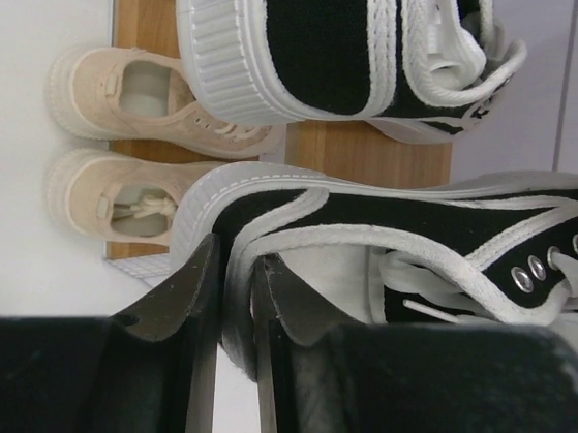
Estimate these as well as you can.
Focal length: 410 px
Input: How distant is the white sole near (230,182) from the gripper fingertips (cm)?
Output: The white sole near (230,182) is 2.3 cm away.
